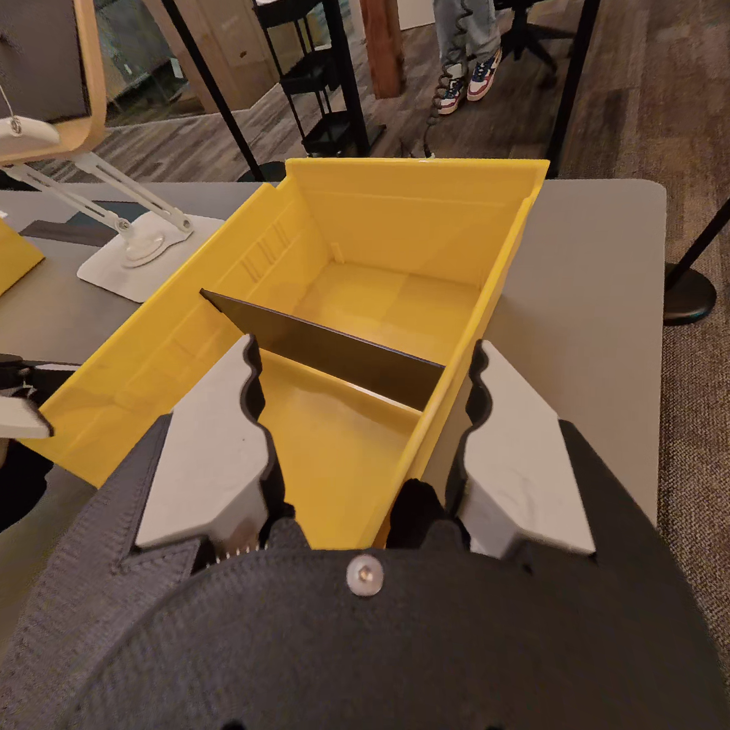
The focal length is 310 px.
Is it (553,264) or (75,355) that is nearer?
(553,264)

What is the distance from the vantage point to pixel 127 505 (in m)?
0.063

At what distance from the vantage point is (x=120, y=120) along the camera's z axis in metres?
3.812

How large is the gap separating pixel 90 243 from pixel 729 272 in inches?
65.34

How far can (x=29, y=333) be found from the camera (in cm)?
43.0

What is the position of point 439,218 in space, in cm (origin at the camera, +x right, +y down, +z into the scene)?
(5.7, -11.2, 23.5)

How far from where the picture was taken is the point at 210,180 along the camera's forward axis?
2.247m

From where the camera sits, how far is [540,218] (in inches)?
11.80

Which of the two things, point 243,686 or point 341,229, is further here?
point 341,229

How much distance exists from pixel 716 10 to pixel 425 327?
123.47 inches

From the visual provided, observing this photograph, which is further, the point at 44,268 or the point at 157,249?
the point at 44,268

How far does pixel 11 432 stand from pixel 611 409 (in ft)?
1.104

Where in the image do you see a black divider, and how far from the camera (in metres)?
(335, 351), 0.201 metres

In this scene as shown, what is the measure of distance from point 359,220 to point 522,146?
177.0cm

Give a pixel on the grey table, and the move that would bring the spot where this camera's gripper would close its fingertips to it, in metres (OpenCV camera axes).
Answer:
(584, 316), offset (0.169, -0.023, 0.083)

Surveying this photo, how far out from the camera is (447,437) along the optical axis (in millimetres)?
215

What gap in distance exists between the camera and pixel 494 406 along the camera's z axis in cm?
9.1

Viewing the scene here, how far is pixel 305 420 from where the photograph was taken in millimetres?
241

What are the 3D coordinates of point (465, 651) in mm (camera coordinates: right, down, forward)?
(14, 39, 42)
